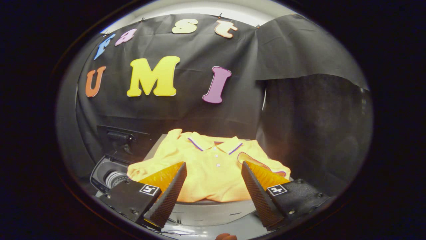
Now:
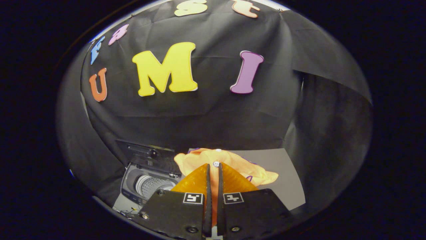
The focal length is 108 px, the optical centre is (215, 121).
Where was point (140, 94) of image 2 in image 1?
[128, 94]
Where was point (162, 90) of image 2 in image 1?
[147, 93]
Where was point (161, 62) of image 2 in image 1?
[152, 70]
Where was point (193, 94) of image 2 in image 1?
[171, 100]
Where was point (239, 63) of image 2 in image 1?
[210, 76]
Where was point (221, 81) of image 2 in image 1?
[196, 90]
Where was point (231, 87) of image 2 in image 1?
[203, 96]
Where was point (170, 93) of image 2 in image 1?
[153, 97]
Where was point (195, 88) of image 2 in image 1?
[174, 93]
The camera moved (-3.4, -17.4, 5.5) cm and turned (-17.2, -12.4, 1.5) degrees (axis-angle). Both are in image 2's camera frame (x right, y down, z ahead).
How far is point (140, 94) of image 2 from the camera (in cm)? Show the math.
Match in image 1: (128, 94)
Lens distortion: too large to triangulate
Depth by eye: about 50.1 cm
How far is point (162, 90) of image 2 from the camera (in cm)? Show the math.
Match in image 1: (147, 93)
Lens distortion: too large to triangulate
Depth by eye: about 50.8 cm
